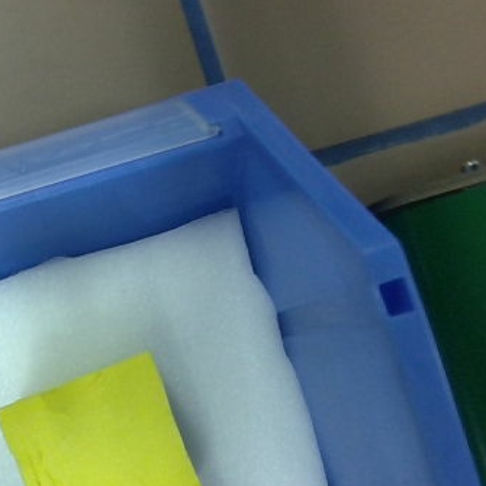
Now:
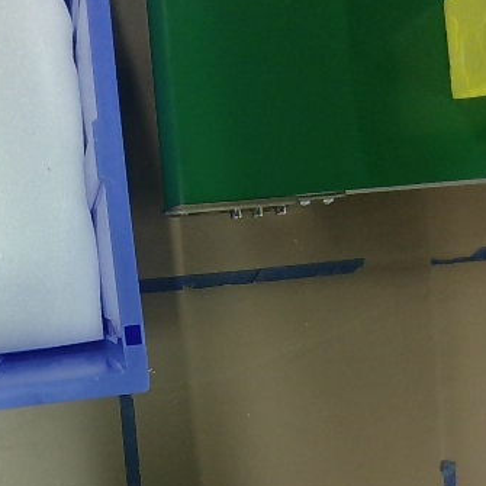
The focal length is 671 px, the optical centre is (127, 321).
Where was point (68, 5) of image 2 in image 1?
[262, 280]
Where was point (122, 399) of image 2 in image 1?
out of view
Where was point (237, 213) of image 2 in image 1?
out of view
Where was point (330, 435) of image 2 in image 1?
out of view
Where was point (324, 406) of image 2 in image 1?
out of view
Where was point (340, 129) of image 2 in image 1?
out of view
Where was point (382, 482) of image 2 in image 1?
out of view
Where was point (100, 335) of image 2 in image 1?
out of view
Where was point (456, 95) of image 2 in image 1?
out of view
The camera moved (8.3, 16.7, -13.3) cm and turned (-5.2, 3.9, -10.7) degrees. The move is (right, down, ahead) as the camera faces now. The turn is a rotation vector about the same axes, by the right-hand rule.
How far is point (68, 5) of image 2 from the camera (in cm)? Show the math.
Same point in image 1: (262, 280)
Lens distortion: small
Corrected for the turn = (262, 280) rotated by (5.2, -3.9, 10.7) degrees = (227, 241)
Disparity in y = 241 - 5 = 236 px
Pixels from centre = 241 - 321 = -80 px
Depth = (focal length * move down - pixels from centre * move ahead) / disparity = (671 * 16.7 - (-80) * (-13.3)) / 236 = (11205.7 - 1064) / 236 = 10141.7 / 236 = 43.0 cm
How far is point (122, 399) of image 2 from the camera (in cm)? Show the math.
Same point in image 1: out of view, so can't triangulate
Depth by eye ≈ 48.4 cm
